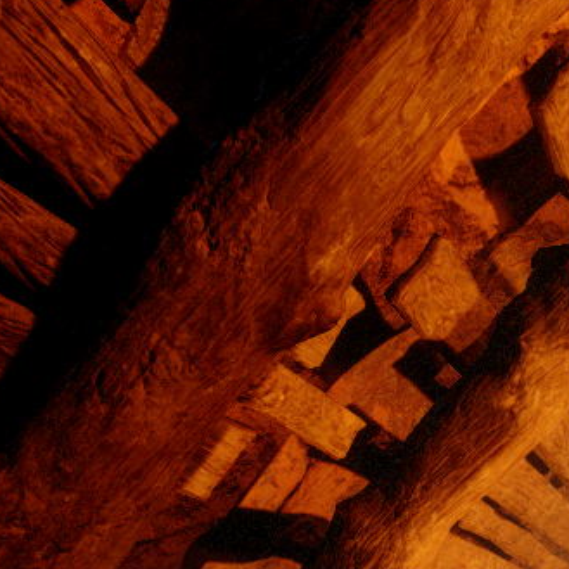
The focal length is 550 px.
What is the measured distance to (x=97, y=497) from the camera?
1031 millimetres

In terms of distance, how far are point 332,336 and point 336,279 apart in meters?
0.49

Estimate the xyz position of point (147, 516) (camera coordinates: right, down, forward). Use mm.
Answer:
(-291, 497, 1144)

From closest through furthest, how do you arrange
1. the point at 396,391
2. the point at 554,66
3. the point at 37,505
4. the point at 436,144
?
the point at 37,505 < the point at 436,144 < the point at 554,66 < the point at 396,391

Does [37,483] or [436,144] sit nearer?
[37,483]

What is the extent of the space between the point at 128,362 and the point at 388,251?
4.14 ft

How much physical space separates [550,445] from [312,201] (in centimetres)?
211

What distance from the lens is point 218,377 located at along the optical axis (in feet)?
3.61

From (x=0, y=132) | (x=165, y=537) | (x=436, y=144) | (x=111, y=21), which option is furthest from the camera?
(x=165, y=537)

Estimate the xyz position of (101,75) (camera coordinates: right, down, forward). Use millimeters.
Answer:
(-314, -352, 1097)

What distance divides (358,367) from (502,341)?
2.52ft

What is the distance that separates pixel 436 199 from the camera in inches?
80.5

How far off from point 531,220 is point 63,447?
6.71 ft

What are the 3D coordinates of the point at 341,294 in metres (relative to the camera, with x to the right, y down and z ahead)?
(0.12, 0.03, 1.13)

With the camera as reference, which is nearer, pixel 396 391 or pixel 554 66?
pixel 554 66

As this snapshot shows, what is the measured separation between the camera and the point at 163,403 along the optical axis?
105 centimetres

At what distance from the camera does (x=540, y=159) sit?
212cm

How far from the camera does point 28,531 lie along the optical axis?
1.00 meters

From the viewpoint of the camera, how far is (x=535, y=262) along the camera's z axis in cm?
197

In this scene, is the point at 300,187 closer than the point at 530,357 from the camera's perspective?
Yes

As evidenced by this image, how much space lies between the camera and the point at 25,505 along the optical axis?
994mm

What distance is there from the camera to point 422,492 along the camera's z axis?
5.47 feet

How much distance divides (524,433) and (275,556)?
1.96m
